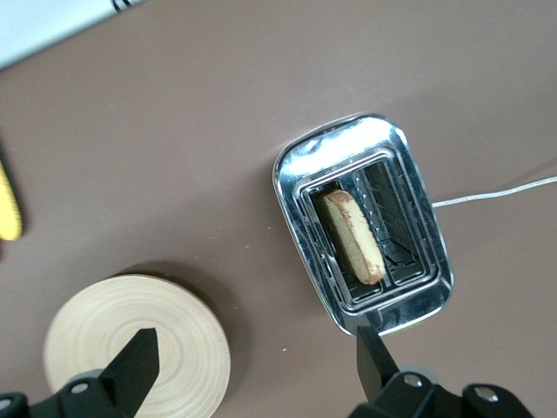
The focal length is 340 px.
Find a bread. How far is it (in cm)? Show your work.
Position in the image: (350, 236)
Opposite edges: (332, 192), (374, 284)
Size in pixels = √((374 - 332)² + (284 - 192)²) = 101 px
Physical size ≈ 11.0 cm
Distance = focal length × physical size / size in pixels = 340 × 11.0 / 101 = 37.0 cm
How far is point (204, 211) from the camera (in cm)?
55.1
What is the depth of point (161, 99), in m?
0.524
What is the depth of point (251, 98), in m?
0.523
